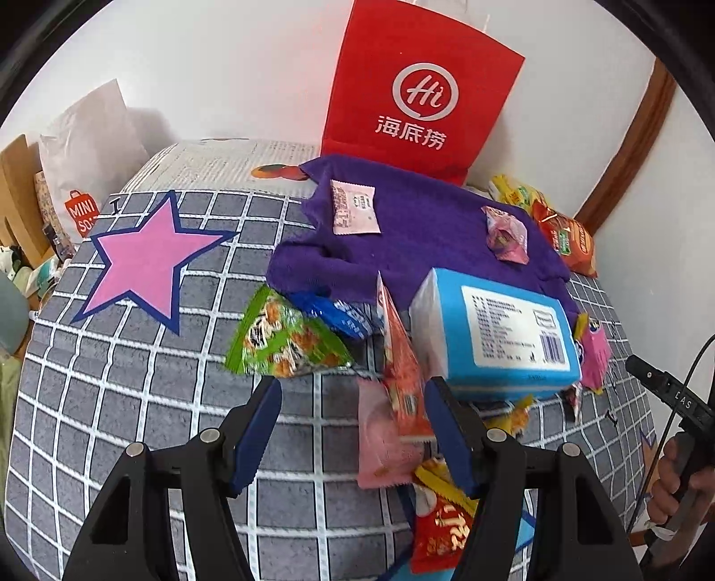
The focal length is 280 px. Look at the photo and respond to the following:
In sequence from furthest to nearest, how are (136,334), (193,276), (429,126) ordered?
(429,126)
(193,276)
(136,334)

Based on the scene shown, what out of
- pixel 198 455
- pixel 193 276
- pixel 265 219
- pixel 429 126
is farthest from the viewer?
pixel 429 126

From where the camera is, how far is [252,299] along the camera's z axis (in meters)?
0.198

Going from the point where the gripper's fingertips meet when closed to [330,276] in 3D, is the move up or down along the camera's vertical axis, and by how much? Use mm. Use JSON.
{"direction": "up", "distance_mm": 60}

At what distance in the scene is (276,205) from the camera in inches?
11.07

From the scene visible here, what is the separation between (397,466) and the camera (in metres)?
0.146

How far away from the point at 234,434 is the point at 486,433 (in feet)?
0.258

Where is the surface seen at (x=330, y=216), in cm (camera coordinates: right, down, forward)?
(-2.2, -9.1, 25.7)

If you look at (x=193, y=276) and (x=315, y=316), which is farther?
(x=193, y=276)

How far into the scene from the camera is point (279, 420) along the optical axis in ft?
0.547

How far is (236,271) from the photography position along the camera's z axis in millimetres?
225

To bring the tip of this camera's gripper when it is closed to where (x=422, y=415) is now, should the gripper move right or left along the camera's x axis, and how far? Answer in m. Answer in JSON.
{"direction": "right", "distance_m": 0.044}

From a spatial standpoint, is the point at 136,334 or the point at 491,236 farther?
the point at 491,236

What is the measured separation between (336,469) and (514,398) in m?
0.162

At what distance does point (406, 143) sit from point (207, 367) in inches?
13.83

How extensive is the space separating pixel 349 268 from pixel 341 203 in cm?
10.8

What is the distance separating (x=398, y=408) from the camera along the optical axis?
163 mm

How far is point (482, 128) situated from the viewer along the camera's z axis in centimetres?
28.6

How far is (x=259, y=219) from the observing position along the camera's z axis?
0.865 feet

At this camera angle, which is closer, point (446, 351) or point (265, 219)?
point (446, 351)

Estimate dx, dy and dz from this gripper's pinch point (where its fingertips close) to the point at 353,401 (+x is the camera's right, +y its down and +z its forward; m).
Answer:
(0.001, 0.030, 0.056)

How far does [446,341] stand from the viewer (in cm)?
16.6

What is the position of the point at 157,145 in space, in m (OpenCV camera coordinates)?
(-0.368, -0.310, 0.347)

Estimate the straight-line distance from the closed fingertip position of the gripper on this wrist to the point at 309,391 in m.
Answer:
0.064

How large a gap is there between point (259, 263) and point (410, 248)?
0.158 meters

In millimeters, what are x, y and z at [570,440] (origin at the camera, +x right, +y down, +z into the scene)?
(232, 139, 198)

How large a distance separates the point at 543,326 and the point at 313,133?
43.7cm
